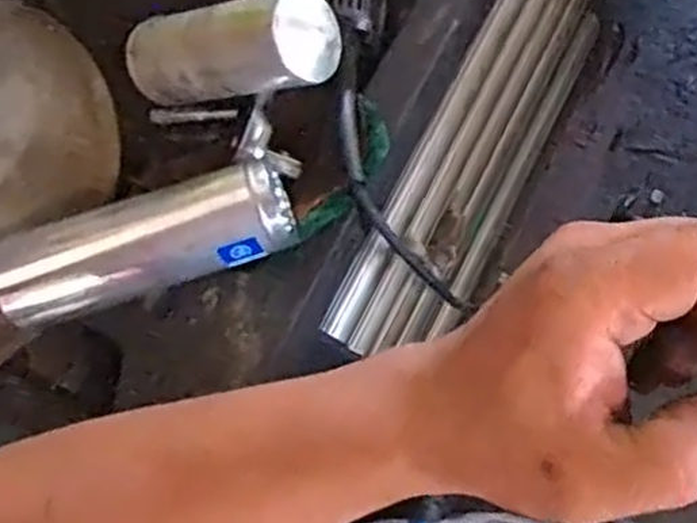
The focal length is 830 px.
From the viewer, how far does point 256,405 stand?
1.058 ft

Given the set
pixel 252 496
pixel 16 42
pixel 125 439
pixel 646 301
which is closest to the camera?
pixel 646 301

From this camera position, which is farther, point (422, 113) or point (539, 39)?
point (539, 39)

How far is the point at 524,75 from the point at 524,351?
70.2 centimetres

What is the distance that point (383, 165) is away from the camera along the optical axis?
0.578 m

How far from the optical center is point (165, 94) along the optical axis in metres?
0.592

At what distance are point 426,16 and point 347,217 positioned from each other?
15.4 cm

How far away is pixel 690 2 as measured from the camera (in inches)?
56.37

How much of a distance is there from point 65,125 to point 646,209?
3.365 ft

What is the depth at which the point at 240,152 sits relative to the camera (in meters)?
0.566

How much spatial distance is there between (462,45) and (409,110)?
6.6cm

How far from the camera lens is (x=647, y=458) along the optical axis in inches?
8.74

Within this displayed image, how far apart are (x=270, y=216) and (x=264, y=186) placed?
0.74 inches

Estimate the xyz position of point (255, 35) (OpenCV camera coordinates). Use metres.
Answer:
(-0.052, -0.135, 0.516)

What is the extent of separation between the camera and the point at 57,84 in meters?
0.619

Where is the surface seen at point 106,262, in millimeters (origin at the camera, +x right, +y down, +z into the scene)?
(-140, -1, 546)

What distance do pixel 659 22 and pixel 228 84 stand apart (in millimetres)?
1132

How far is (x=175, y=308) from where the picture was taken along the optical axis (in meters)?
0.584

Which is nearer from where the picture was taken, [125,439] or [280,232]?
[125,439]

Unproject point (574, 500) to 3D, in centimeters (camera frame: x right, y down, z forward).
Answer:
(6.5, 6.9, 23.5)

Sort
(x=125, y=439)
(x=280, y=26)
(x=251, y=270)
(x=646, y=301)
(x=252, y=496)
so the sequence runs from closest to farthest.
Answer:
(x=646, y=301) < (x=252, y=496) < (x=125, y=439) < (x=280, y=26) < (x=251, y=270)

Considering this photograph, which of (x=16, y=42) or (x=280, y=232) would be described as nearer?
(x=280, y=232)

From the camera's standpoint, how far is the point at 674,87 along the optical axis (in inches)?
55.35
